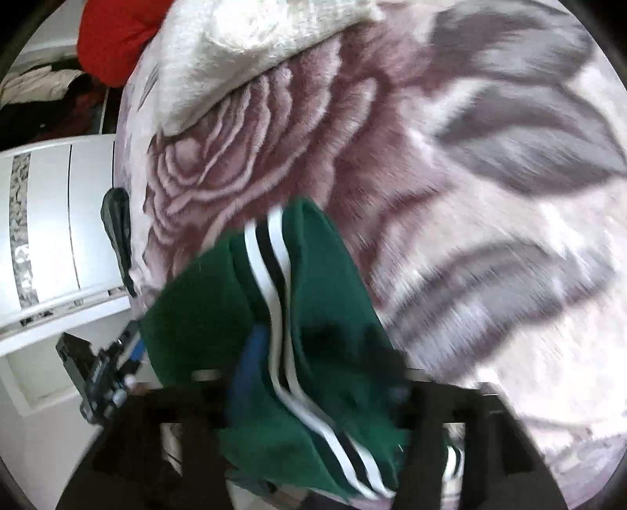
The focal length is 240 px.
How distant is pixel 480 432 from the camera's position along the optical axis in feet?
0.17

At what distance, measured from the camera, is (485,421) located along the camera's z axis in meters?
0.05

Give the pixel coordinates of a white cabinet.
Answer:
[59,235]
